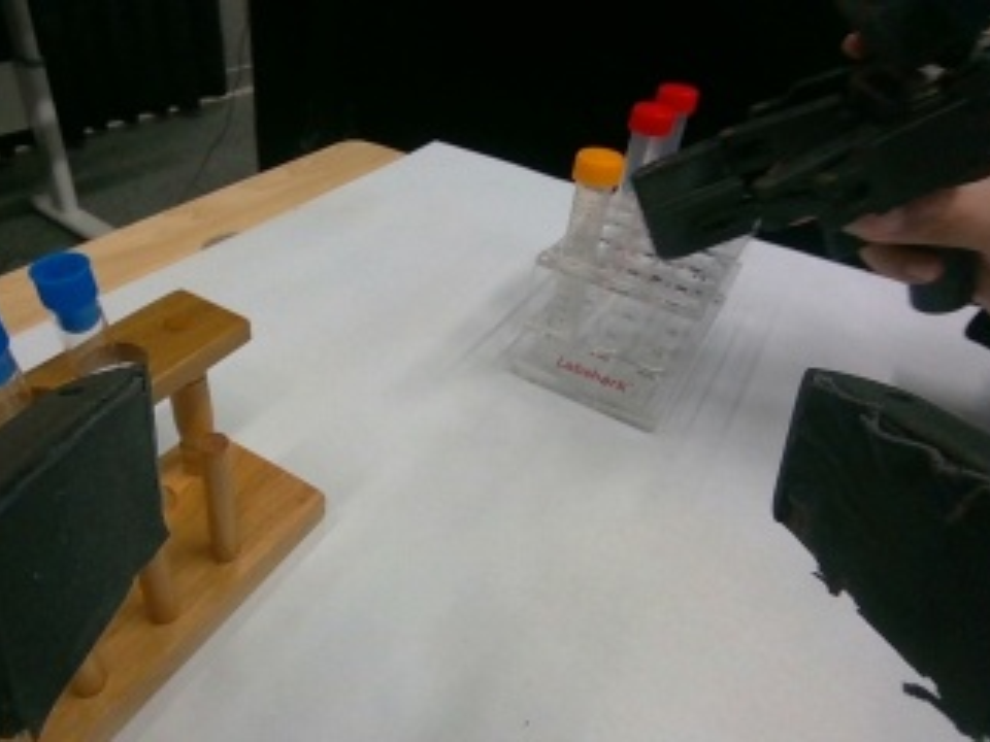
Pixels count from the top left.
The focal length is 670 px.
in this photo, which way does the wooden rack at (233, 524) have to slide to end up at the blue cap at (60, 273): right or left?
left

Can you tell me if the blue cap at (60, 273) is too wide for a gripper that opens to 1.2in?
no

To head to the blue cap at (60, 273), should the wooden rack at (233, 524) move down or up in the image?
up

